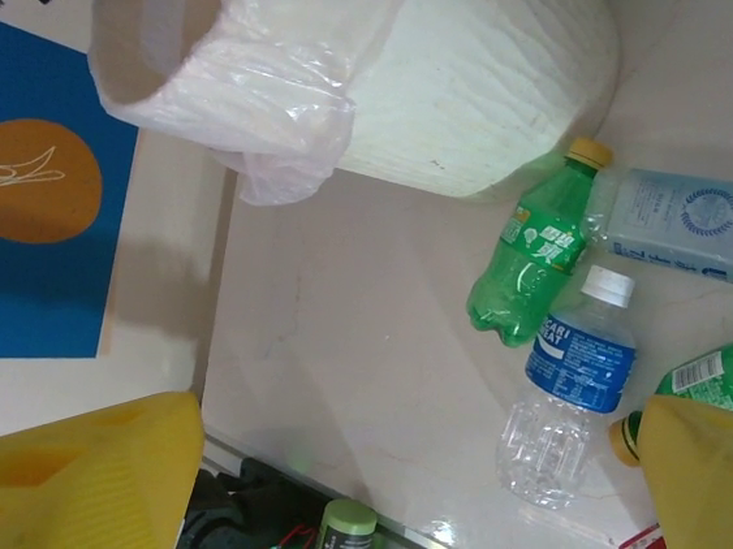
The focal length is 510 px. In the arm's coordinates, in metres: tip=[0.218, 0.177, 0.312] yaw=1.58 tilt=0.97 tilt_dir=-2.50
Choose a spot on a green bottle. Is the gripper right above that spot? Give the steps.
Green bottle: pixel (534, 242)
Where the gripper would land: (716, 389)
Gap right in the picture ≈ -0.101 m
Gap up in the picture ≈ 0.098 m
Picture right, in the arm's axes = (cos(yaw), sin(yaw)) = (cos(1.58), sin(1.58)) = (-0.009, 1.000)
Picture up, in the arm's axes = (-sin(yaw), cos(yaw)) = (-1.000, -0.009)
Move = gap right × picture right + gap up × picture up = -0.101 × (-0.009, 1.000) + 0.098 × (-1.000, -0.009) = (-0.097, -0.102) m
Target = tip + move = (0.218, 0.177) + (-0.097, -0.102) = (0.121, 0.075) m
Distance to move = √((-0.097)² + (-0.102)²) = 0.141 m
Lined up (within 0.02 m)? 0.141 ≥ 0.02, so no
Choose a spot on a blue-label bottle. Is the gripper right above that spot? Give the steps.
Blue-label bottle: pixel (573, 374)
Where the gripper would land: (716, 389)
Gap right in the picture ≈ -0.079 m
Gap up in the picture ≈ 0.009 m
Picture right, in the arm's axes = (cos(yaw), sin(yaw)) = (cos(1.58), sin(1.58)) = (-0.009, 1.000)
Picture up, in the arm's axes = (-sin(yaw), cos(yaw)) = (-1.000, -0.009)
Move = gap right × picture right + gap up × picture up = -0.079 × (-0.009, 1.000) + 0.009 × (-1.000, -0.009) = (-0.008, -0.079) m
Target = tip + move = (0.218, 0.177) + (-0.008, -0.079) = (0.210, 0.098) m
Distance to move = √((-0.008)² + (-0.079)²) = 0.079 m
Lined up (within 0.02 m)? 0.079 ≥ 0.02, so no
